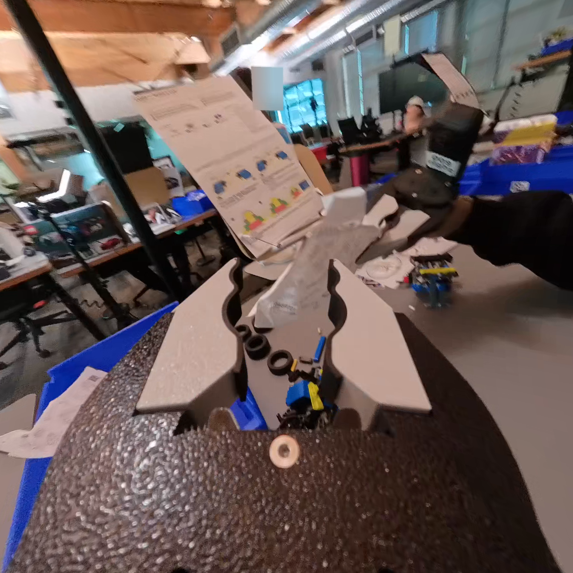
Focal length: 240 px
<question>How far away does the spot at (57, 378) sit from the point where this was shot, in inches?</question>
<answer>14.6 inches, roughly.</answer>
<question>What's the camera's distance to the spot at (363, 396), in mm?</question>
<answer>65 millimeters.</answer>
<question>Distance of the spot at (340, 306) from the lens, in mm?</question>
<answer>That's 99 millimeters.</answer>
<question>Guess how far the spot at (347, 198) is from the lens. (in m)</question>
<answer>The spot at (347, 198) sits about 0.213 meters away.</answer>
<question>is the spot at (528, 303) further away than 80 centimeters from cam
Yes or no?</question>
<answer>No</answer>
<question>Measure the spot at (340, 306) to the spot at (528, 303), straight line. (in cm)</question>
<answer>I get 46.6 centimeters.</answer>
